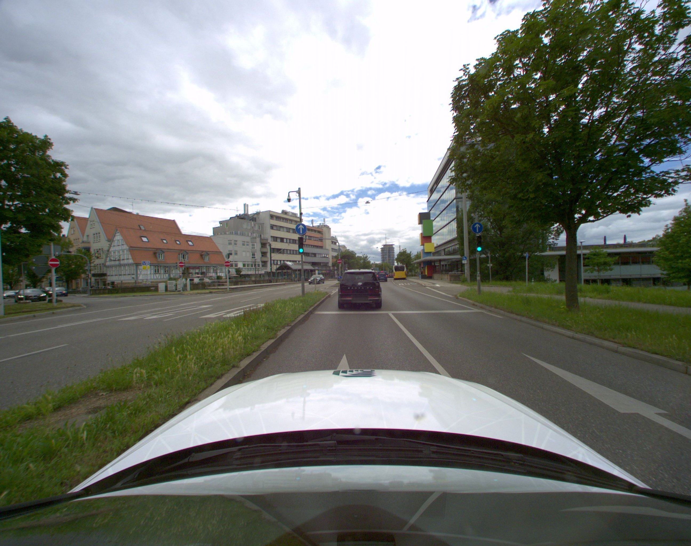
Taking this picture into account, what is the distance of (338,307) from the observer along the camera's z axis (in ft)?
35.4

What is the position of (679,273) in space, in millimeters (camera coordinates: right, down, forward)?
(28989, 163, 22791)

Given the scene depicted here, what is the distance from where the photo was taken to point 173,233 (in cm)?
5654

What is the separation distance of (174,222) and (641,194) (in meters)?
83.6

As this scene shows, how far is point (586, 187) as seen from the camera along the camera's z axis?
7604 millimetres

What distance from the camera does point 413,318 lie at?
337 inches

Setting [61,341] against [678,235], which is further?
[678,235]

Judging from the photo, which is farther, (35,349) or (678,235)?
(678,235)

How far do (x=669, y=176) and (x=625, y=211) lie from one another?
3.83 feet

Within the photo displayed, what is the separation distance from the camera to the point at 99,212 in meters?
55.8

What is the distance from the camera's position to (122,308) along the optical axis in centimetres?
1404

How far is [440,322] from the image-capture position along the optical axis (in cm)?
779

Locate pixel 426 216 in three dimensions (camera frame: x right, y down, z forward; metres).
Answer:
(13.90, -9.88, 47.26)

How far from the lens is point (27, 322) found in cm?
1004

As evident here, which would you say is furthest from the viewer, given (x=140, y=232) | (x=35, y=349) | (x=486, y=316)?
(x=140, y=232)

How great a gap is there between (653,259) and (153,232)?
75318 mm

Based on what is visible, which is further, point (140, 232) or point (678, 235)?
point (140, 232)

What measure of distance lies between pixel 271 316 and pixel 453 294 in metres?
13.7

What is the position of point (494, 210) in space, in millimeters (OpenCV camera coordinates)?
(5732, -2408, 10295)

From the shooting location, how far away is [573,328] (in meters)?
6.00

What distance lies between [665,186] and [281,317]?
423 inches

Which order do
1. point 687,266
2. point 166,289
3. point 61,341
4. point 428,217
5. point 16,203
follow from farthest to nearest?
1. point 428,217
2. point 166,289
3. point 687,266
4. point 16,203
5. point 61,341

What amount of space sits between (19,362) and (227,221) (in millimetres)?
78427
